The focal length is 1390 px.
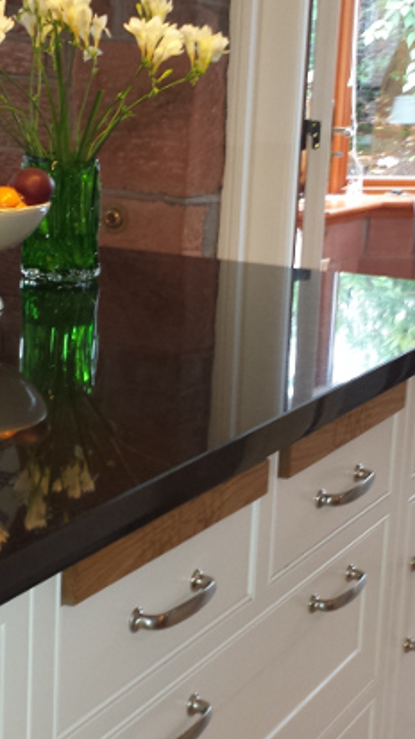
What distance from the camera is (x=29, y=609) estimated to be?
1014 millimetres

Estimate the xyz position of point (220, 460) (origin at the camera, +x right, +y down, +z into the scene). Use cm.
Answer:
(1, 8, 124)

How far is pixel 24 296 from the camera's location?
77.3 inches

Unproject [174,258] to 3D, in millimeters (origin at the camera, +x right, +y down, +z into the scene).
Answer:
(-56, -185, 2343)

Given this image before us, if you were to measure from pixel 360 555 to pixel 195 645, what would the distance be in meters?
0.47

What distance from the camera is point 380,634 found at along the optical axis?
6.03 feet

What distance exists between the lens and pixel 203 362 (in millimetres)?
1591

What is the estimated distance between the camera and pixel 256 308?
1.95 metres

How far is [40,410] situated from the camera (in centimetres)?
134

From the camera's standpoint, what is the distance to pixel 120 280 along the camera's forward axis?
2.14m

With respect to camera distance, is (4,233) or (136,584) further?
(4,233)

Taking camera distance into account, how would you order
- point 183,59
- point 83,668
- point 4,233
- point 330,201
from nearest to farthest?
point 83,668, point 4,233, point 183,59, point 330,201

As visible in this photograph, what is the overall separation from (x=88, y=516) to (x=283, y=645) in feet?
1.77

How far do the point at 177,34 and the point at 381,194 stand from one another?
176 inches

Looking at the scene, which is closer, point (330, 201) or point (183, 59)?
point (183, 59)

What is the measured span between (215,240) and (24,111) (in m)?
0.55

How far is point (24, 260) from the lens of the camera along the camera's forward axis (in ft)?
6.59

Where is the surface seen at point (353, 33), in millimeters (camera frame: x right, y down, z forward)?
(640, -1476, 6192)

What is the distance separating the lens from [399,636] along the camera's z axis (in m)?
1.92

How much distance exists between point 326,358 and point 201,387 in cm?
22

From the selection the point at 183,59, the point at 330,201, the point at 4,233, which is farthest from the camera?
the point at 330,201

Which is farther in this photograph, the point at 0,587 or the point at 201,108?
the point at 201,108

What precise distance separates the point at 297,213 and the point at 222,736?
77.5 inches
